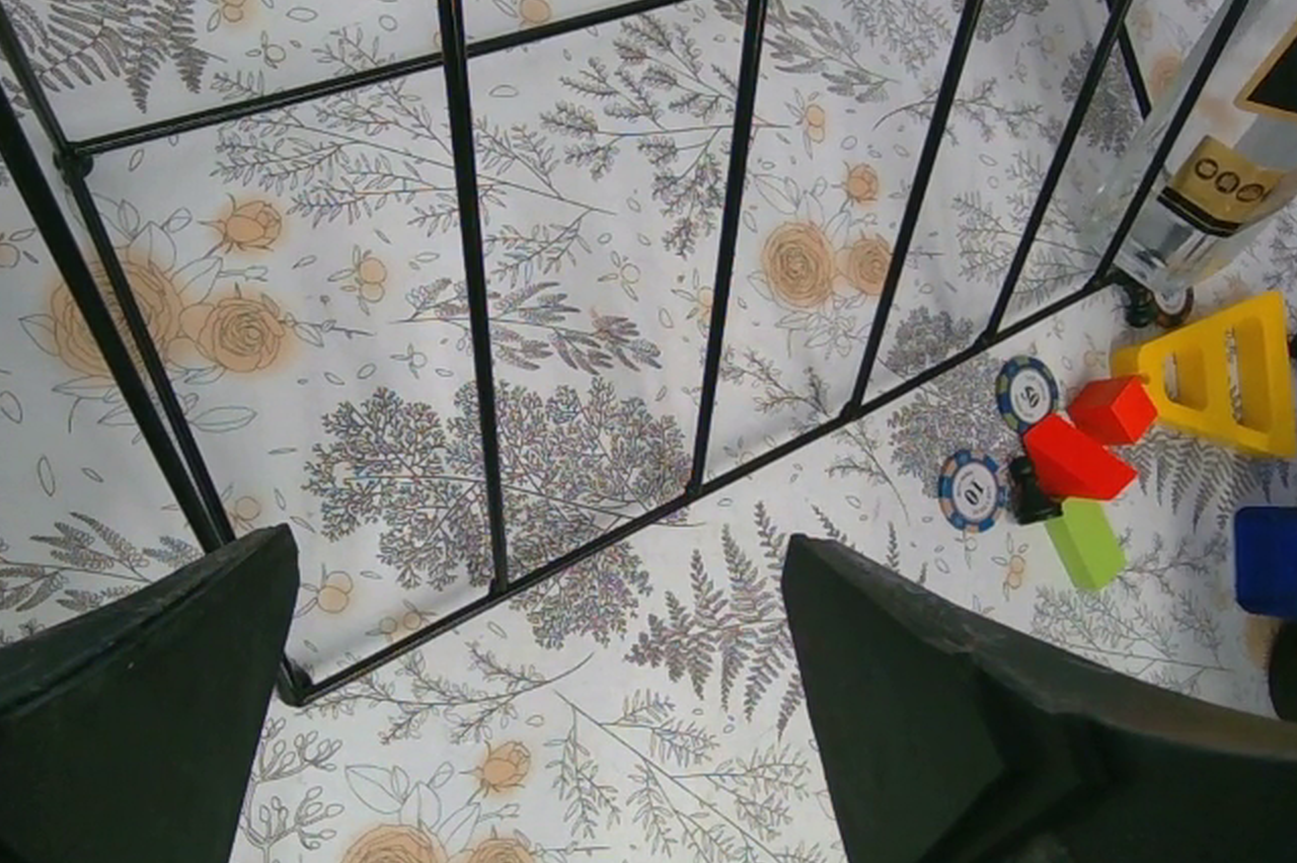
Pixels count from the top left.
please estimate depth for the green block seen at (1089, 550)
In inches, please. 16.9
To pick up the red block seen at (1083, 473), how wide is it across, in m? 0.033
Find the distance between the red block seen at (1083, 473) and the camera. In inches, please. 16.4
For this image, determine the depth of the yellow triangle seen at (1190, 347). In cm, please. 46.7
